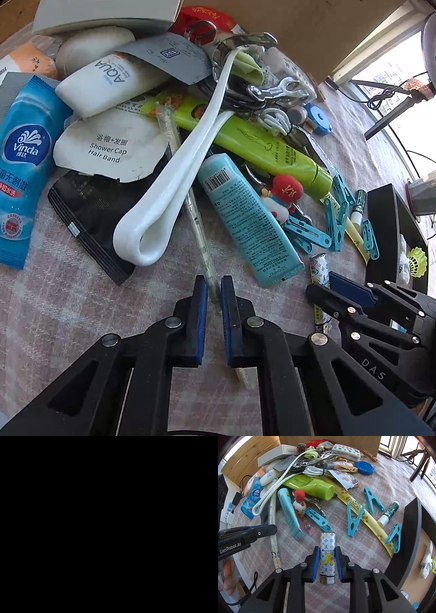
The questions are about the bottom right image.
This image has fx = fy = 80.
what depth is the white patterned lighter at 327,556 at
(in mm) 113 mm
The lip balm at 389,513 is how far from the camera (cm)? 11.4 cm
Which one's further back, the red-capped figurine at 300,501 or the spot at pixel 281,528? The spot at pixel 281,528
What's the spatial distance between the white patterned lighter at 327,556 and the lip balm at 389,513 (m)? 0.125 m
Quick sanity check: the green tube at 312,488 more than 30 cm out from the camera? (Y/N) N
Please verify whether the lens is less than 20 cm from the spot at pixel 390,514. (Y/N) Y
